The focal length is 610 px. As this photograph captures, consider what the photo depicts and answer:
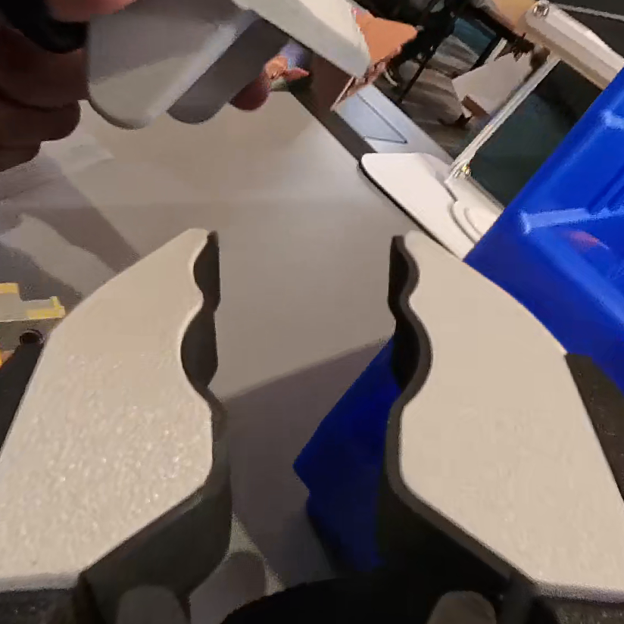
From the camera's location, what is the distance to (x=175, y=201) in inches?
12.18

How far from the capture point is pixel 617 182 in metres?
0.175

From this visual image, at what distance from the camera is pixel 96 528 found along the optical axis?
6.8cm

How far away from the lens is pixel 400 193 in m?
0.476

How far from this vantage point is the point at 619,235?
24.8 centimetres

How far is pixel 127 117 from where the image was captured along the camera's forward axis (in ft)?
0.506

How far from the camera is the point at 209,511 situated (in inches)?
2.88

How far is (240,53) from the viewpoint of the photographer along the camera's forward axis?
192 millimetres

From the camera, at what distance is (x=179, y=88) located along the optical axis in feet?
0.495
